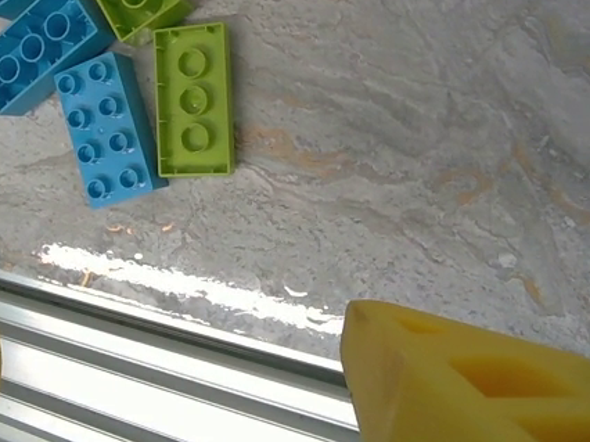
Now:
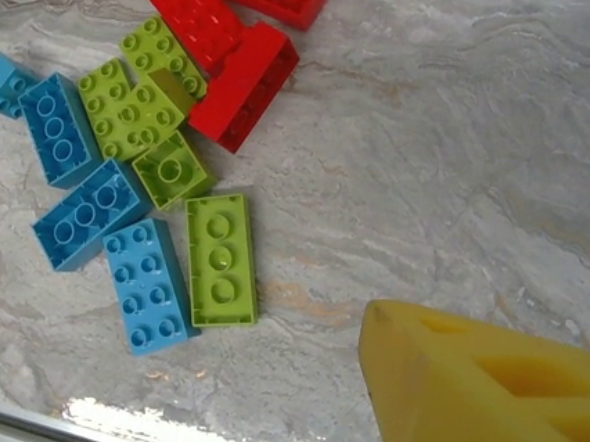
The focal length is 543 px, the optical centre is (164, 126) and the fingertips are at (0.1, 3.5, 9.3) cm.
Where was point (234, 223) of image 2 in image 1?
[211, 59]
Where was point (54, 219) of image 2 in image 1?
out of view
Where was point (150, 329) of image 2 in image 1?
[109, 179]
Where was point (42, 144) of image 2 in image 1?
out of view
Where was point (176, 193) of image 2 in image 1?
[142, 21]
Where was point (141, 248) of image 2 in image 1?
[100, 88]
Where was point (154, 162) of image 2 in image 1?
out of view
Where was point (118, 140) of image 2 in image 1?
out of view
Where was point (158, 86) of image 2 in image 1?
out of view
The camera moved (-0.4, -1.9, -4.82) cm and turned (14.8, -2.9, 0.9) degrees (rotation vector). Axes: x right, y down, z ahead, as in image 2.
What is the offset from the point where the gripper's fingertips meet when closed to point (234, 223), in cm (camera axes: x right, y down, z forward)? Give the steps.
Same point in image 1: (211, 59)
Lens distortion: small
Corrected for the turn = (211, 59) rotated by (-14.8, 2.9, -0.9) degrees = (239, 199)
Disparity in y = 199 - 223 = -24 px
Pixels from centre = 199 - 126 = 73 px
Depth = (focal length · move down - pixels from centre · move ahead) / disparity = (543 · (-1.9) - 73 · (-4.82)) / (-24) = (-1031.7 - (-351.86)) / (-24) = -679.84 / (-24) = 28.3 cm
Right of the camera = (x - centre x) · depth / focal length = (234 - 164) · 28.3 / 543 = 3.6 cm
Down from the camera = (y - centre y) · depth / focal length = (223 - 126) · 28.3 / 543 = 5.1 cm
Offset = (right, down, depth) - fingertips = (3.6, 5.1, 28.3) - (0.1, 3.5, 9.3) = (3.5, 1.6, 19.0) cm
Is that point where the fingertips would close? no
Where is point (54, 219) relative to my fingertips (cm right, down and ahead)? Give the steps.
Same point in image 1: out of view, so can't triangulate
Depth ≈ 31.2 cm
Right of the camera = (x - centre x) · depth / focal length = (54 - 164) · 31.2 / 543 = -6.3 cm
Down from the camera = (y - centre y) · depth / focal length = (219 - 126) · 31.2 / 543 = 5.3 cm
Offset = (right, down, depth) - fingertips = (-6.3, 5.3, 31.2) - (0.1, 3.5, 9.3) = (-6.4, 1.8, 21.9) cm
Is that point where the fingertips would close? no
